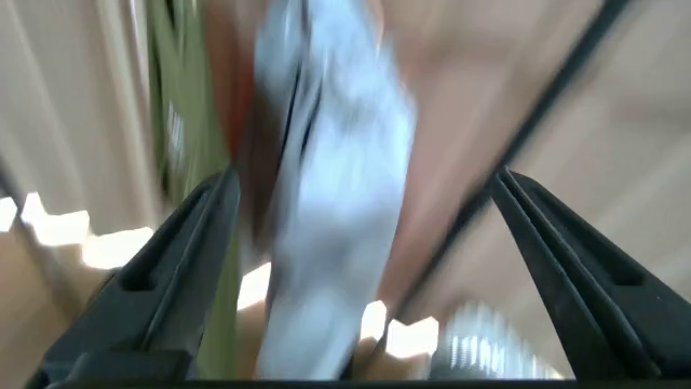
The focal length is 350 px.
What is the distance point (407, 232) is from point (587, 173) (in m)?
0.39

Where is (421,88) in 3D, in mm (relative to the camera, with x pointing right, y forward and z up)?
(130, 595, 183)

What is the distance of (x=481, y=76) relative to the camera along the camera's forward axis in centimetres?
56.2

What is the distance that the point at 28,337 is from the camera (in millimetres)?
912

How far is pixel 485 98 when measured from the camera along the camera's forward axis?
588mm

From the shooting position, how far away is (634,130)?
0.61 metres

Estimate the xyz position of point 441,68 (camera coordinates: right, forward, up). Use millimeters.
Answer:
(155, 566, 206)

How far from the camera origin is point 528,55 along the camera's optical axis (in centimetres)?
52.9

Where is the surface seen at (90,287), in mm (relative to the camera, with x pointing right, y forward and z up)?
(-746, 1017, -269)

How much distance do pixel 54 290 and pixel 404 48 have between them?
1.15m

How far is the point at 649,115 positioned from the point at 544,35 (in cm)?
25.6

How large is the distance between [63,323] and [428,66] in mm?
1122

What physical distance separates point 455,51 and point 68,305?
1.17m

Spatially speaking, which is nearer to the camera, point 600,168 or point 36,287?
point 600,168

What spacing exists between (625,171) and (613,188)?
0.05 m

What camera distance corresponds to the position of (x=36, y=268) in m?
1.03

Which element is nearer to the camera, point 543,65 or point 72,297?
point 543,65

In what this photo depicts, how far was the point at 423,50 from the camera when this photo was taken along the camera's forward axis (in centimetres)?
54.9

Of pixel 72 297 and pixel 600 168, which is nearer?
pixel 600 168

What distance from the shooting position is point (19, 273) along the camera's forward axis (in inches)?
39.68

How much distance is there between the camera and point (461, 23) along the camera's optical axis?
51.0 centimetres
